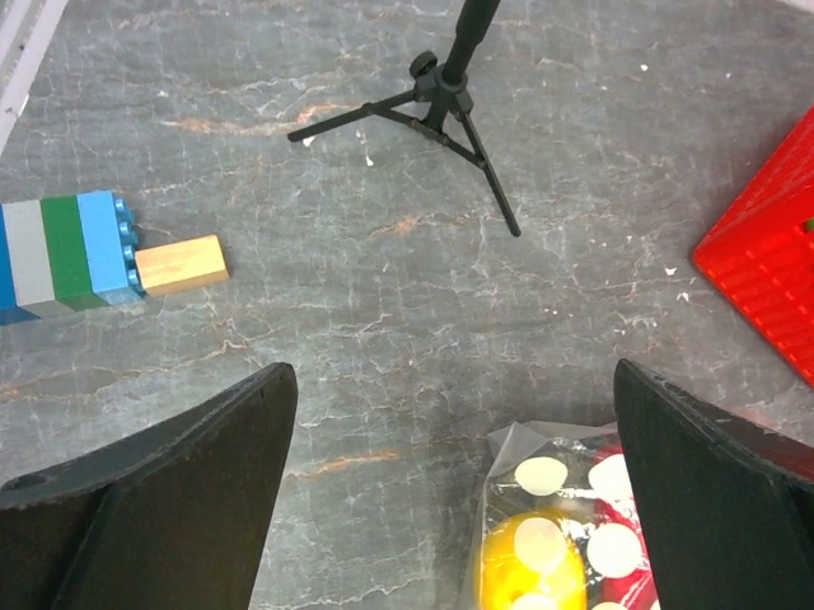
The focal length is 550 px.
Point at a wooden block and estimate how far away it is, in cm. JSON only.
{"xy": [182, 263], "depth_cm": 34.3}
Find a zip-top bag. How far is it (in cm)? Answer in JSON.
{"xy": [555, 489], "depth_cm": 30.5}
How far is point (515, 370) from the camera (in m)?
0.410
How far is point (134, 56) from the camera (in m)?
0.390
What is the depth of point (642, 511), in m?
0.128
